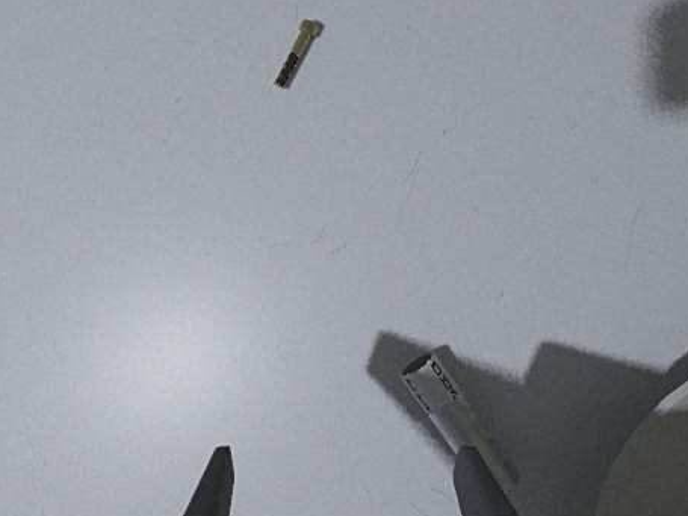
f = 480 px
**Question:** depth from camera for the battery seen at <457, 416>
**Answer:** 0.161 metres

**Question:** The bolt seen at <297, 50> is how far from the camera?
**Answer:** 0.174 metres

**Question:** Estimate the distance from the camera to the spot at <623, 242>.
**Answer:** 0.170 metres

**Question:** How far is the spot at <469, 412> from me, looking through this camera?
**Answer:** 0.163 metres

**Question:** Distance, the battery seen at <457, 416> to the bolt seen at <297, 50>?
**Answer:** 0.138 metres

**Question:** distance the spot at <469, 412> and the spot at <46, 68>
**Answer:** 0.205 metres

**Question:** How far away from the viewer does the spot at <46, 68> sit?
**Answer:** 0.188 metres

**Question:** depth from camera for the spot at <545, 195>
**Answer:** 0.172 metres

